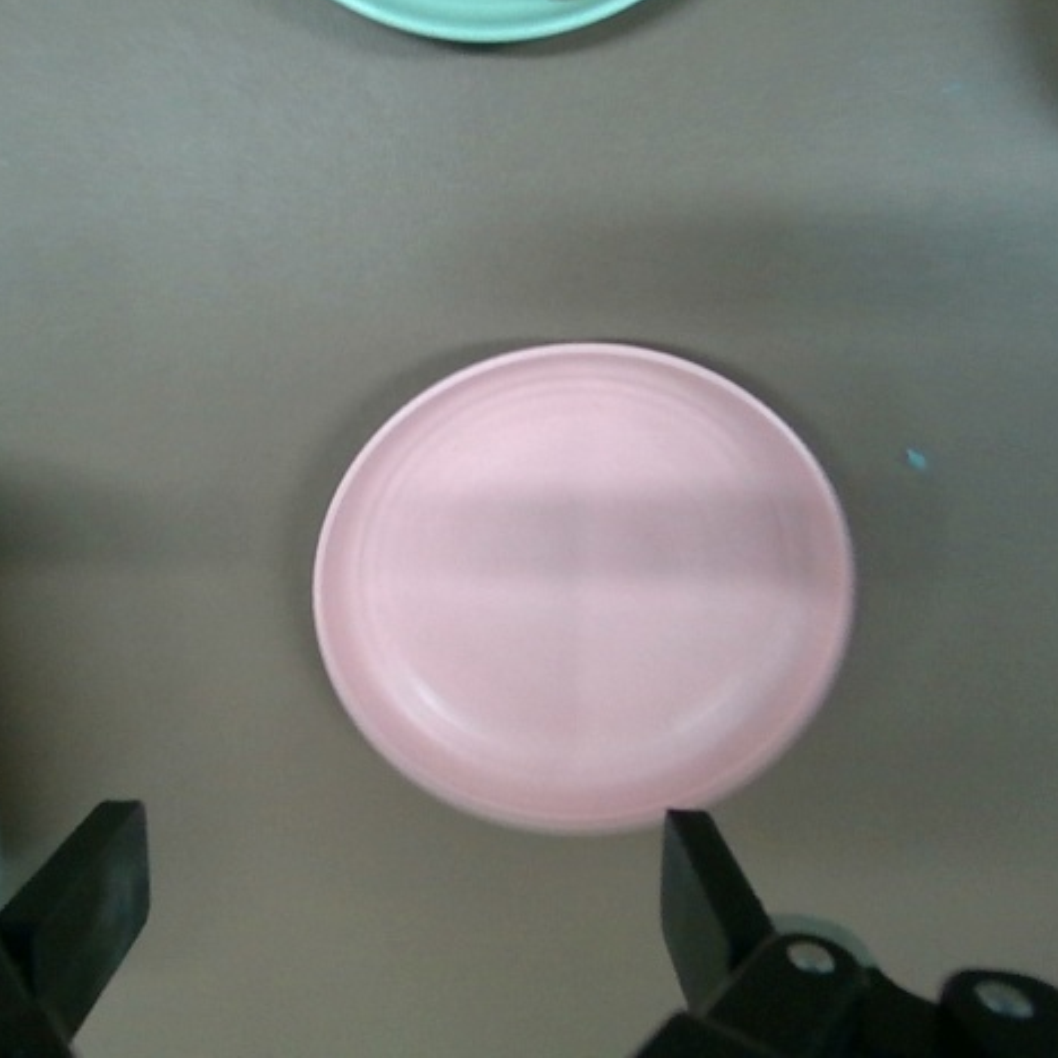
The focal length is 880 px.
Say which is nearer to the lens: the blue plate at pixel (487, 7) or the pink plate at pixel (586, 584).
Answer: The blue plate, I think.
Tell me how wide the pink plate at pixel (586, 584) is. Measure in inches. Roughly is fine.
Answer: About 8in.
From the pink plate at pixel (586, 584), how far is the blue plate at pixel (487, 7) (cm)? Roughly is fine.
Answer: 21cm
